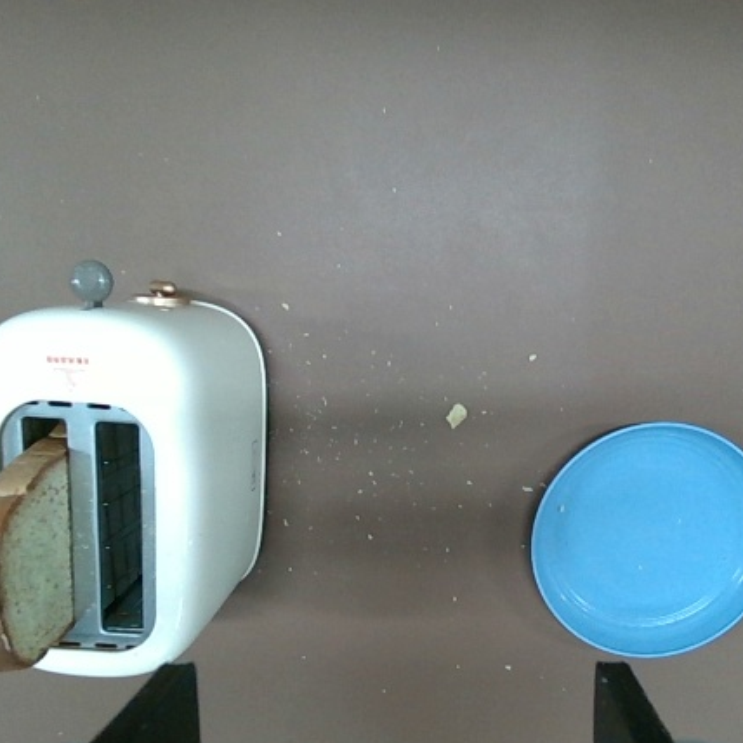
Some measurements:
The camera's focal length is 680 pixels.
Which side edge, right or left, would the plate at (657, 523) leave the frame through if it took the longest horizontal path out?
Left
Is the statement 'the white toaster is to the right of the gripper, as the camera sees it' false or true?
False
